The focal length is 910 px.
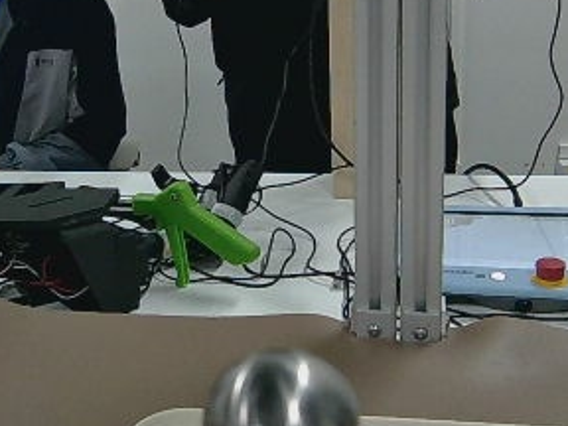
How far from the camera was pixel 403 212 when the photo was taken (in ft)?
2.159

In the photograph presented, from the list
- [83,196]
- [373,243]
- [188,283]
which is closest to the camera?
[373,243]

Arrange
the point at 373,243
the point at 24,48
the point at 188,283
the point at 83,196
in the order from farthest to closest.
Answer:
the point at 24,48 > the point at 188,283 > the point at 83,196 > the point at 373,243

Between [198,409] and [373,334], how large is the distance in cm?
16.3

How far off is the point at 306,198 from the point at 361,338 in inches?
25.12

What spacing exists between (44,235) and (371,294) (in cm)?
41.1

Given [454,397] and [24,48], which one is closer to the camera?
[454,397]

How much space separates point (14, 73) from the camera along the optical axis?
158.9cm

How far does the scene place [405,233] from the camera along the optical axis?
66.3cm

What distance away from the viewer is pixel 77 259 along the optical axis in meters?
0.893

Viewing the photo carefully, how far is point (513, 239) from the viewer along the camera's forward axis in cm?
107.0

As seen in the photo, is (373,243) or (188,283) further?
(188,283)

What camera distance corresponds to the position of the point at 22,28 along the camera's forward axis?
1.573 meters

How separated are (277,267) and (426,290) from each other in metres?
0.434

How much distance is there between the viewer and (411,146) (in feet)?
2.098

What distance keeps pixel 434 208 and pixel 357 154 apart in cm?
6.6

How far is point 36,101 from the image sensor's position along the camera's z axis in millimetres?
1593

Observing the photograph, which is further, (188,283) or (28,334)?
(188,283)

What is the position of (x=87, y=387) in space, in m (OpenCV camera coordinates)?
(-0.139, 0.124, 0.645)

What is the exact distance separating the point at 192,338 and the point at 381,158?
0.204 m

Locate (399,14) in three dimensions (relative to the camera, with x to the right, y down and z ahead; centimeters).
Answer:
(7.6, -13.2, 60.8)

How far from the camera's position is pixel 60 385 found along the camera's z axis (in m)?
0.648

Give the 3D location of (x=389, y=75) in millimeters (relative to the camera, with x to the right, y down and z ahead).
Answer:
(71, -93, 623)
